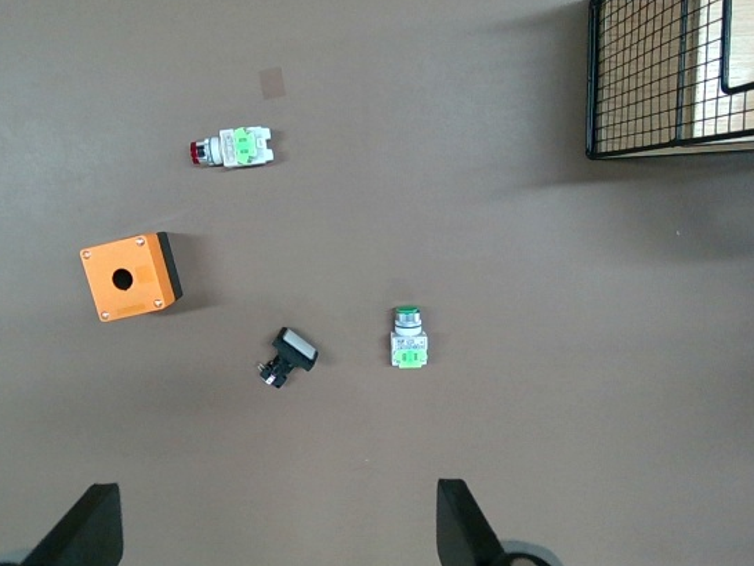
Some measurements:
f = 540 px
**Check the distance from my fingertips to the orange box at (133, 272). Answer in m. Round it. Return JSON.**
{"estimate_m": 0.41}

